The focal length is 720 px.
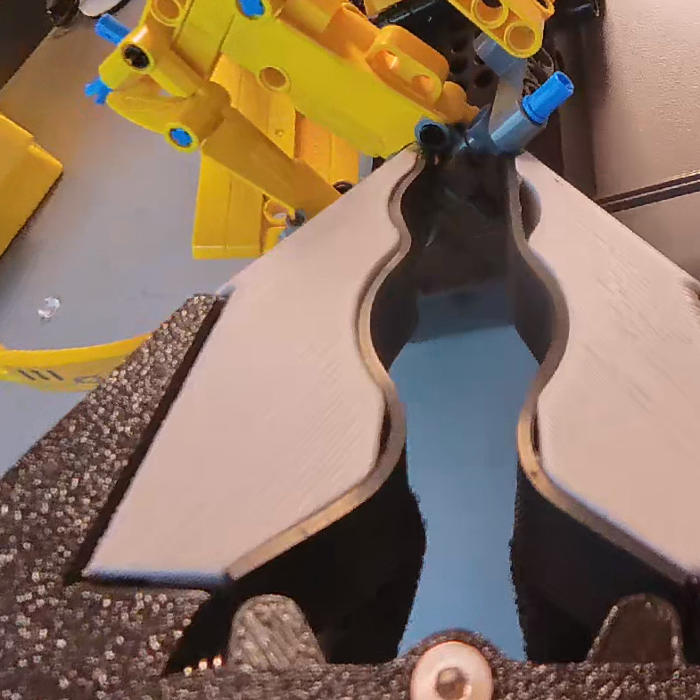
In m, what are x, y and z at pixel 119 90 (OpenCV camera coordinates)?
(-0.044, -0.052, 0.143)

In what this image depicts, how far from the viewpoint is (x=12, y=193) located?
34.9 cm

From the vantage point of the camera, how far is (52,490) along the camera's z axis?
80mm

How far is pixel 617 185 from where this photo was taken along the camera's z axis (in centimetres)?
17.2

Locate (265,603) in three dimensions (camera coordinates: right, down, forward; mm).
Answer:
(-6, 20, 67)

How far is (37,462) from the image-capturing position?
0.270ft

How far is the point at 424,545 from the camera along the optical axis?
0.178 meters

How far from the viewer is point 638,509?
0.226 ft

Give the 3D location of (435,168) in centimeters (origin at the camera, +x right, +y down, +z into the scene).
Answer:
(1.7, -3.5, 13.2)

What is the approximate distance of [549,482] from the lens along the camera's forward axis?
0.238ft

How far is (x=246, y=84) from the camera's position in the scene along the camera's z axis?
15.0cm

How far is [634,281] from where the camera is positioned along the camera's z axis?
0.094 meters
